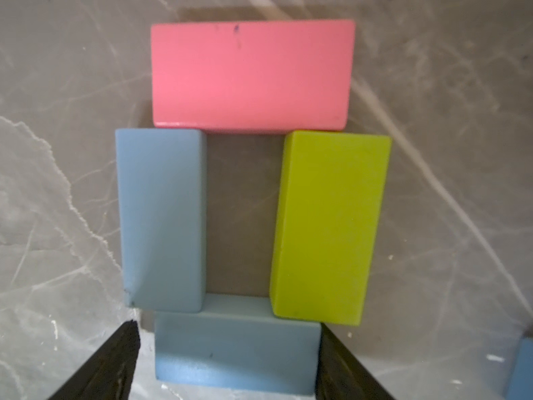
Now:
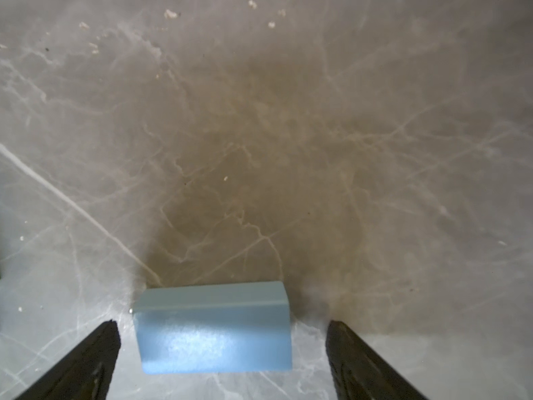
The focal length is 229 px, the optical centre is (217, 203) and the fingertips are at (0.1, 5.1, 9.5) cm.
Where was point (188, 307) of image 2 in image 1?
out of view
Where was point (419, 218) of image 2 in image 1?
out of view
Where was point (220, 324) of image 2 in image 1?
out of view
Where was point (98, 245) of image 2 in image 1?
[484, 280]
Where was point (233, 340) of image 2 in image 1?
out of view
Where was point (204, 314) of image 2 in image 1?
out of view
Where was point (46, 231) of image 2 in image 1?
[425, 255]
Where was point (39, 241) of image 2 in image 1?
[411, 263]
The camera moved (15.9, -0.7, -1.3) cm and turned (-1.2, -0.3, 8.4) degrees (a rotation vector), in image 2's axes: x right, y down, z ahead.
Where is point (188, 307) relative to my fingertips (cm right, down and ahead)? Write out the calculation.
Same point in image 1: out of view, so can't triangulate
Estimated depth ~ 8.9 cm
Right of the camera ~ -1.1 cm
Down from the camera ~ 3.8 cm
Offset = (right, down, depth) - fingertips = (-1.1, 3.8, 8.9) - (0.1, 5.1, 9.5) = (-1.2, -1.3, -0.6) cm
Is that point where the fingertips would close? maybe
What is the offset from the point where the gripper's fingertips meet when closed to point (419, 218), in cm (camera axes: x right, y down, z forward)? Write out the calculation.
Same point in image 1: out of view, so can't triangulate
Estimated depth ~ 9.0 cm
Right of the camera = (x - centre x) * depth / focal length = (419 - 217) * 9.0 / 229 = 7.9 cm
Down from the camera = (y - centre y) * depth / focal length = (218 - 203) * 9.0 / 229 = 0.6 cm
Offset = (right, down, depth) - fingertips = (7.9, 0.6, 9.0) - (0.1, 5.1, 9.5) = (7.8, -4.5, -0.5) cm
Is that point where the fingertips would close? no
